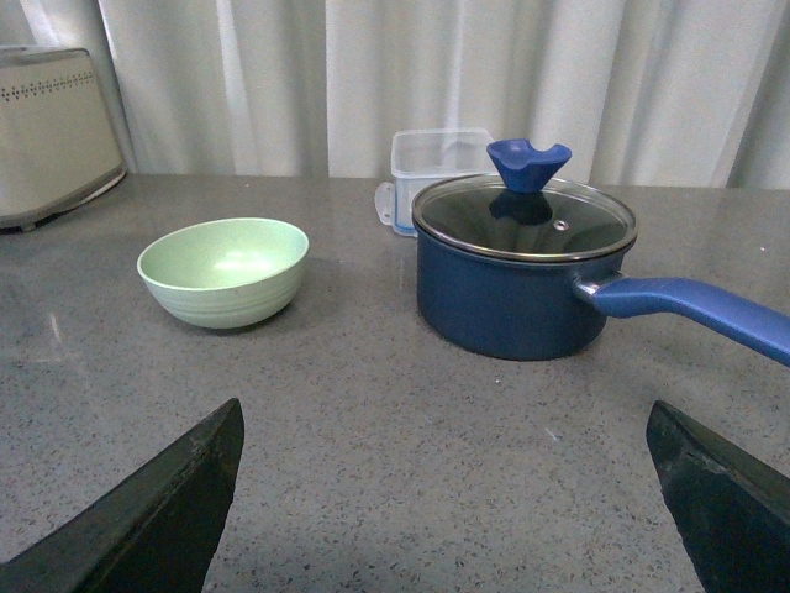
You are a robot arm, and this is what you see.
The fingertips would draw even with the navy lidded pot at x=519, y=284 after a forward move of 8 inches.
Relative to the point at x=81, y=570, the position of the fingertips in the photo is higher.
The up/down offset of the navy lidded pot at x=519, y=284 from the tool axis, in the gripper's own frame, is 3 inches down.
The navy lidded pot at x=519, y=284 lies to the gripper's right.
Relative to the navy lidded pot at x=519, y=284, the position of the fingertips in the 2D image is lower.
